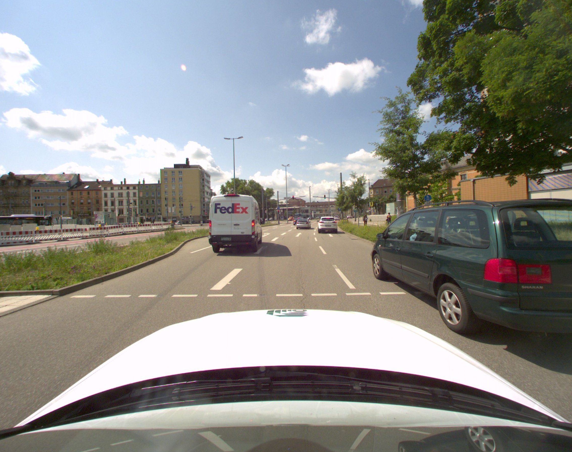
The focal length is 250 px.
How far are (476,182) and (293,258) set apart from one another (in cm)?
2769

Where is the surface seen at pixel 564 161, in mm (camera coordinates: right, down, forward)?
(12583, -2905, 11159)

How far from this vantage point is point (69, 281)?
580cm

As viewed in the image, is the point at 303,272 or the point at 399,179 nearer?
the point at 303,272

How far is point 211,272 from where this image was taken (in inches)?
276

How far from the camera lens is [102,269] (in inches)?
266

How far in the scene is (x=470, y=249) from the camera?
3006 mm

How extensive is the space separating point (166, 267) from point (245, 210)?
363 cm

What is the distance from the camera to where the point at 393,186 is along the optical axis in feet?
33.3

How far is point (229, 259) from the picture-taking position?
922cm

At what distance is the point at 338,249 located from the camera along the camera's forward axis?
39.0 ft

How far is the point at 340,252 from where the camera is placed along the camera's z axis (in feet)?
36.3

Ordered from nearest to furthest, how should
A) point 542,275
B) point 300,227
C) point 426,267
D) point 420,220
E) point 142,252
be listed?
point 542,275 < point 426,267 < point 420,220 < point 142,252 < point 300,227

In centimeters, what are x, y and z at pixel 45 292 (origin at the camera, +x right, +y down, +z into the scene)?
(-486, 131, 496)

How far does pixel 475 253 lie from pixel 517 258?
46 centimetres

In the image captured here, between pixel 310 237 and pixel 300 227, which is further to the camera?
pixel 300 227

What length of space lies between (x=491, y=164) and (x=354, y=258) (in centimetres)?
1068

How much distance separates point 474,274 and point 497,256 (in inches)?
13.3

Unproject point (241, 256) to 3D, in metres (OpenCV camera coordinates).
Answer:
(-1.80, 1.20, 9.95)

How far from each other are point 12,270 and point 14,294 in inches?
118

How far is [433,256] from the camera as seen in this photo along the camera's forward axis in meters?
3.70

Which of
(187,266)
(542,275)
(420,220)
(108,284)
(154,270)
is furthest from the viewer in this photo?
(187,266)

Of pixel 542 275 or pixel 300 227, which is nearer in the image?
pixel 542 275
